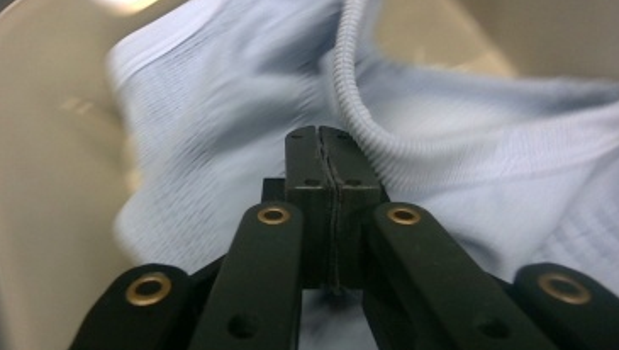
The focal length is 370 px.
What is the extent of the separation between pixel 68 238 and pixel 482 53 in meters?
0.18

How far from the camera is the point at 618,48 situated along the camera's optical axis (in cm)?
11.1

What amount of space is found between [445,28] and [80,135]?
16.7cm

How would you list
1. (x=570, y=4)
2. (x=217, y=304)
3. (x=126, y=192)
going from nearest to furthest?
(x=217, y=304), (x=570, y=4), (x=126, y=192)

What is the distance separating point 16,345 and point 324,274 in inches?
3.11

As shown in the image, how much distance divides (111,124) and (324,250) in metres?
0.13

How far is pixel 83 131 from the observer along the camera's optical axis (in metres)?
0.15

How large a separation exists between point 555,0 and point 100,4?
6.08 inches

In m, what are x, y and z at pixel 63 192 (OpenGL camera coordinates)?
(-0.090, -0.007, -0.129)

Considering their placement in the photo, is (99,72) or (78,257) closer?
(78,257)

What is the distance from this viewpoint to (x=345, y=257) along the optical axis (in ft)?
0.29

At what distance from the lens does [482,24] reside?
0.518 feet

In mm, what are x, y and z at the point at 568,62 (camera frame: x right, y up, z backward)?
(86, 38, -125)

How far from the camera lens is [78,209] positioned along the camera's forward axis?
0.13m

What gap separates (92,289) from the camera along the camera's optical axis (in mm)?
118

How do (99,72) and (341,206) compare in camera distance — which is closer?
(341,206)

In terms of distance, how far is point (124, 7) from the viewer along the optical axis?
5.22 inches

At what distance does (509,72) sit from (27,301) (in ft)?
0.61

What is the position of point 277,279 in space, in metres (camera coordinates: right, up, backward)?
(-0.005, -0.017, -0.060)

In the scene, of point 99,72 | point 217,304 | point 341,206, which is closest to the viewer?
point 217,304

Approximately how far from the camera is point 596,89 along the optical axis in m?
0.11

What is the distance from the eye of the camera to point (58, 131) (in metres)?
0.14

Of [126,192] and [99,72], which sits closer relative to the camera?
[99,72]
